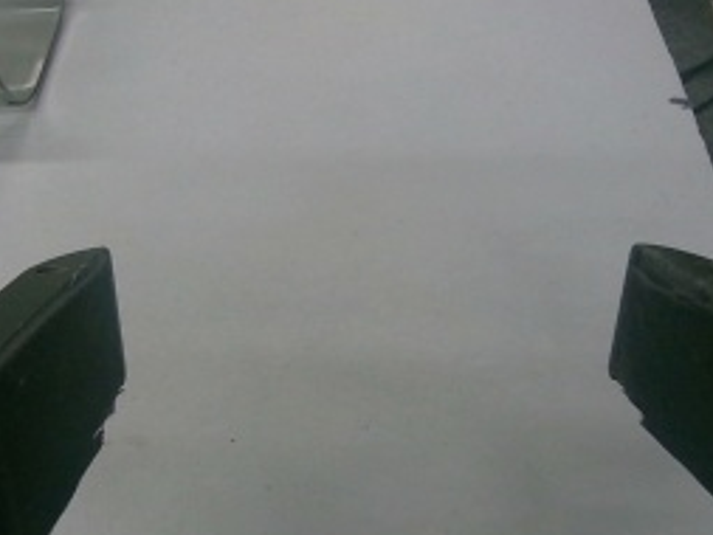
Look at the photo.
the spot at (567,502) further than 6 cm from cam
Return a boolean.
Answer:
true
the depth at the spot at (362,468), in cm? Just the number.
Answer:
12.5
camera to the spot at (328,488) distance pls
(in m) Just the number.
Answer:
0.123
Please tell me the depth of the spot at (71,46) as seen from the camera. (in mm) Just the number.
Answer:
194
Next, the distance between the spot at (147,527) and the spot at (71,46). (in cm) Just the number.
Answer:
15.3
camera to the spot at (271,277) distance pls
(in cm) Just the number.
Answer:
14.9
